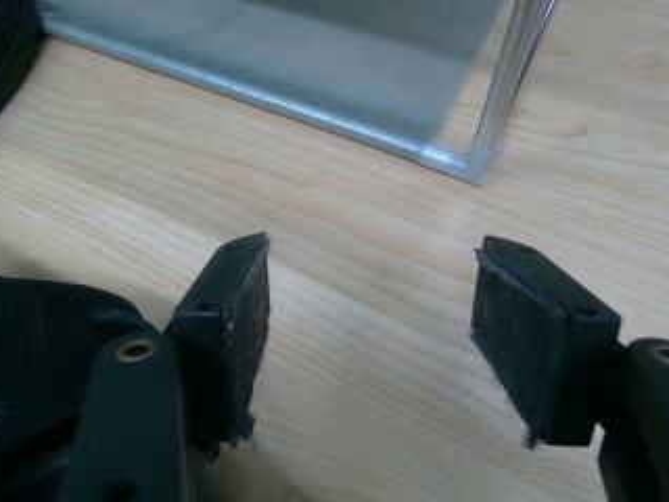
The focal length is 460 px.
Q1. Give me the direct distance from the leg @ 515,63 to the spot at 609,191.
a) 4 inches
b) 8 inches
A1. a)

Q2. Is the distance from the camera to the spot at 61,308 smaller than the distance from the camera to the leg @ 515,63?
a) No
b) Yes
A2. b)

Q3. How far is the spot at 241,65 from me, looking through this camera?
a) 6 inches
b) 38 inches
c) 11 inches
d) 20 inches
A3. c)

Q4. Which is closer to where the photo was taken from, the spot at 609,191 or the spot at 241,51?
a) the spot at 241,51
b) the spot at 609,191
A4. b)

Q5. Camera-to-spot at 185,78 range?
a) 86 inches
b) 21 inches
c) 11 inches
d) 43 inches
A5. c)

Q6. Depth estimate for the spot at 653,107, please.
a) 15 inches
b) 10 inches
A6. b)

